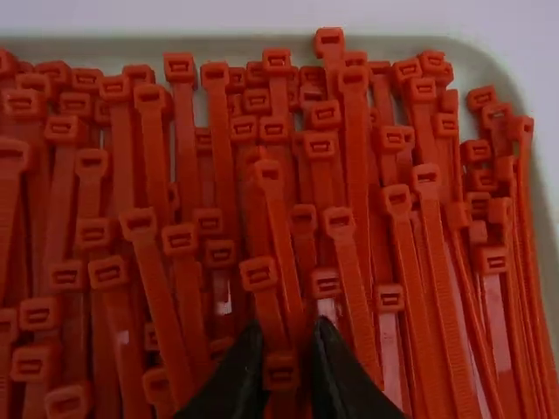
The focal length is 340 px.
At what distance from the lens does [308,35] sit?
0.378 ft

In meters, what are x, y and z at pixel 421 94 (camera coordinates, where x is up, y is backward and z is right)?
(0.040, -0.115, 0.046)

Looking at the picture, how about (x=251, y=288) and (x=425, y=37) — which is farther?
(x=425, y=37)

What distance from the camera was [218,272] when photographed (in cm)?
9.7

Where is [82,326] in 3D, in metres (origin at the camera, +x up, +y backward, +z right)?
(-0.030, -0.089, -0.054)

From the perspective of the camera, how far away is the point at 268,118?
0.11 m

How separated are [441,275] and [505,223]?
0.089 feet

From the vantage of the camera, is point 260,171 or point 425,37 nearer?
point 260,171

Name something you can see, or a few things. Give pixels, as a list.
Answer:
- ties (288, 175)

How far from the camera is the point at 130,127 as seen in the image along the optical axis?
0.336ft

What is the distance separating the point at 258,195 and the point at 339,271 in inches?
1.26

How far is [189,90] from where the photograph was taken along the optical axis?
10.8 centimetres

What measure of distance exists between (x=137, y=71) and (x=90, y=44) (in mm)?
18

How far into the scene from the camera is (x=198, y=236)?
3.77 inches

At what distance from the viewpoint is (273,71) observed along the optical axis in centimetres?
11.0

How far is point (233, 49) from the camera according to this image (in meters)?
0.11

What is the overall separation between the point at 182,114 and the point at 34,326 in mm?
70

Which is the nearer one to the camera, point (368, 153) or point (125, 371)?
point (125, 371)
